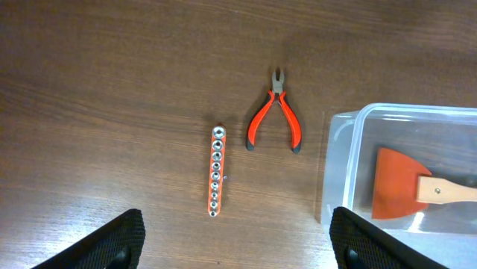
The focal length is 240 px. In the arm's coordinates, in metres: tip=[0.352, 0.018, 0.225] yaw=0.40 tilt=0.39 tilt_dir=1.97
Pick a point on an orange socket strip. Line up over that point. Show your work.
Orange socket strip: pixel (218, 148)
Going straight down, the gripper lands at: (238, 148)
Error right in the picture ≈ -0.026 m
Error up in the picture ≈ 0.002 m
Picture right, in the arm's axes = (cos(yaw), sin(yaw)) = (cos(0.40), sin(0.40)) = (0.921, 0.389)
Picture up, in the arm's axes = (-sin(yaw), cos(yaw)) = (-0.389, 0.921)
Move = error right × picture right + error up × picture up = -0.026 × (0.921, 0.389) + 0.002 × (-0.389, 0.921) = (-0.025, -0.008) m
Target = tip + move = (0.352, 0.018) + (-0.025, -0.008) = (0.327, 0.010) m
Length of the move = √((-0.025)² + (-0.008)²) = 0.026 m
Lined up before moving (within 0.02 m)? 0.026 ≥ 0.02, so no
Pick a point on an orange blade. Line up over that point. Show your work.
Orange blade: pixel (399, 169)
Going straight down, the gripper lands at: (238, 148)
Error right in the picture ≈ 0.219 m
Error up in the picture ≈ -0.024 m
Picture right, in the arm's axes = (cos(yaw), sin(yaw)) = (cos(0.40), sin(0.40)) = (0.921, 0.389)
Picture up, in the arm's axes = (-sin(yaw), cos(yaw)) = (-0.389, 0.921)
Move = error right × picture right + error up × picture up = 0.219 × (0.921, 0.389) + (-0.024) × (-0.389, 0.921) = (0.211, 0.063) m
Target = tip + move = (0.352, 0.018) + (0.211, 0.063) = (0.563, 0.081) m
Length of the move = √(0.211² + 0.063²) = 0.220 m
Lined up before moving (within 0.02 m)? 0.220 ≥ 0.02, so no
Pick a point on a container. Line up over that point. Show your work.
Container: pixel (428, 131)
Going straight down, the gripper lands at: (238, 148)
Error right in the picture ≈ 0.262 m
Error up in the picture ≈ 0.027 m
Picture right, in the arm's axes = (cos(yaw), sin(yaw)) = (cos(0.40), sin(0.40)) = (0.921, 0.389)
Picture up, in the arm's axes = (-sin(yaw), cos(yaw)) = (-0.389, 0.921)
Move = error right × picture right + error up × picture up = 0.262 × (0.921, 0.389) + 0.027 × (-0.389, 0.921) = (0.231, 0.127) m
Target = tip + move = (0.352, 0.018) + (0.231, 0.127) = (0.583, 0.145) m
Length of the move = √(0.231² + 0.127²) = 0.264 m
Lined up before moving (within 0.02 m)? 0.264 ≥ 0.02, so no
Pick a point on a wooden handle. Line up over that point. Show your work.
Wooden handle: pixel (440, 191)
Going straight down, the gripper lands at: (238, 148)
Error right in the picture ≈ 0.268 m
Error up in the picture ≈ -0.051 m
Picture right, in the arm's axes = (cos(yaw), sin(yaw)) = (cos(0.40), sin(0.40)) = (0.921, 0.389)
Picture up, in the arm's axes = (-sin(yaw), cos(yaw)) = (-0.389, 0.921)
Move = error right × picture right + error up × picture up = 0.268 × (0.921, 0.389) + (-0.051) × (-0.389, 0.921) = (0.267, 0.057) m
Target = tip + move = (0.352, 0.018) + (0.267, 0.057) = (0.619, 0.075) m
Length of the move = √(0.267² + 0.057²) = 0.273 m
Lined up before moving (within 0.02 m)? 0.273 ≥ 0.02, so no
